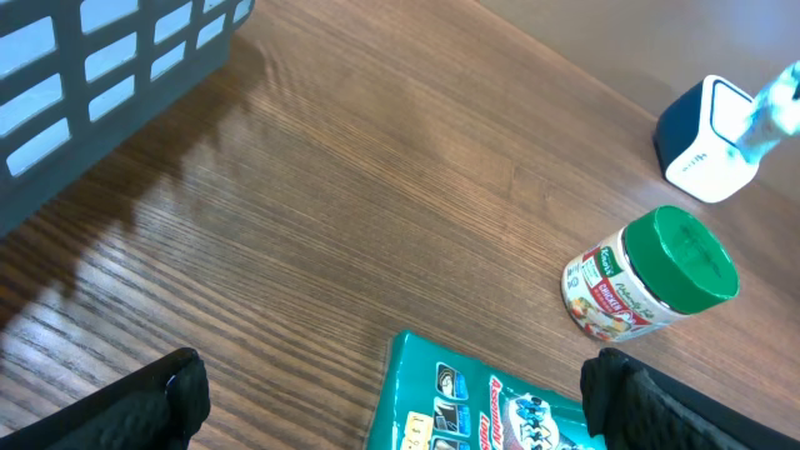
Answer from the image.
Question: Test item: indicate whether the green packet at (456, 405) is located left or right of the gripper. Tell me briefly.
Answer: From what I can see, right.

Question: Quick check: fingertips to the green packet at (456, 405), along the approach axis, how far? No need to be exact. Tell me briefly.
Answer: The green packet at (456, 405): 0.07 meters.

